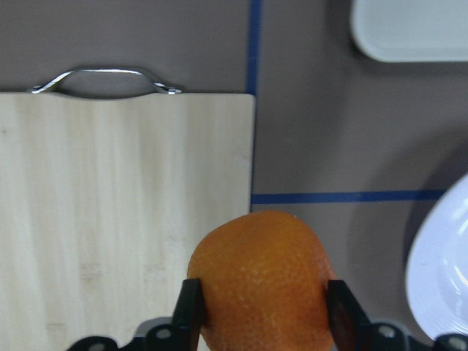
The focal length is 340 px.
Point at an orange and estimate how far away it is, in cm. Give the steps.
Position in the image: (262, 267)
Opposite edges: (200, 280), (327, 280)
Size in the image = 327 - 200 = 127 px
Real size ~ 5.7 cm
Depth = focal length * real size / size in the image = 340 * 5.7 / 127 = 15.3 cm
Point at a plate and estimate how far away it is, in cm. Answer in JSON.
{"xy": [437, 259], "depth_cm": 32.1}
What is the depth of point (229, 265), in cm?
15.0
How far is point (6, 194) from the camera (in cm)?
29.2
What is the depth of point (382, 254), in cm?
32.3
